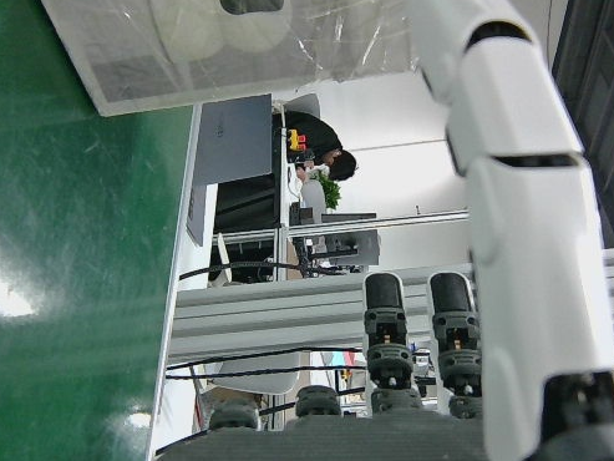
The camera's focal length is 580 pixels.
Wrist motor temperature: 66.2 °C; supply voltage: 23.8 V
I'd like the distance from the camera to the box at (221,19). Measure in cm. Round it.
25 centimeters

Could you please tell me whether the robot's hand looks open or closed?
The hand looks open, with its fingers extended.

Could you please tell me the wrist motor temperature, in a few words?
It is 66.2 °C.

Say the depth of the surface at (19,371). Measure in cm. Round it.
20 centimeters

Using depth, how far is the box at (221,19) from the surface at (153,67) (cm)? Round it.
4 centimeters

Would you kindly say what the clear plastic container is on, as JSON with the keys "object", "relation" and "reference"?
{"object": "clear plastic container", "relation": "on", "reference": "green surface"}

Compute the depth of the surface at (416,45) in camera coordinates. Measure in cm. Round it.
13 centimeters

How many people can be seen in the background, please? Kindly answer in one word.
One

